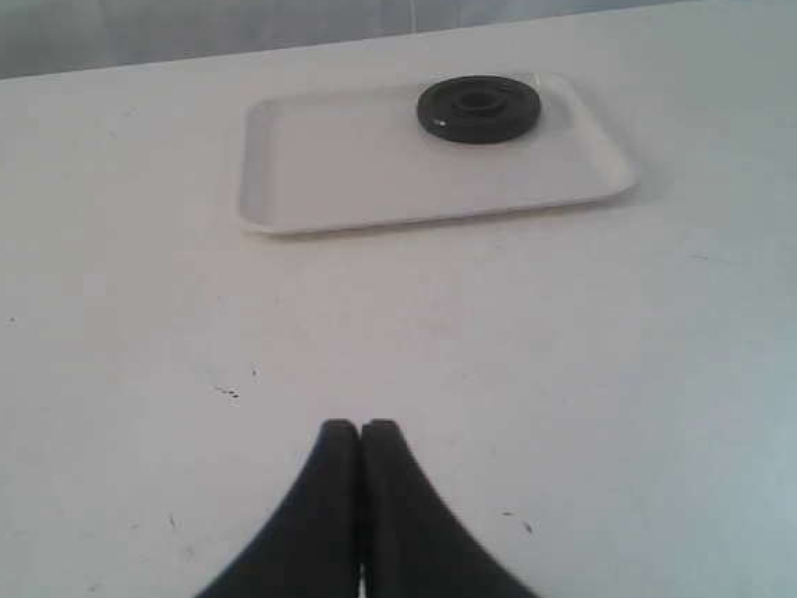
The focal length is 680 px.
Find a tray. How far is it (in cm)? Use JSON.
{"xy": [351, 165], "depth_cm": 48.6}
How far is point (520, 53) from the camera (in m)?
0.624
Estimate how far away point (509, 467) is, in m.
0.291
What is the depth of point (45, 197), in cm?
48.8
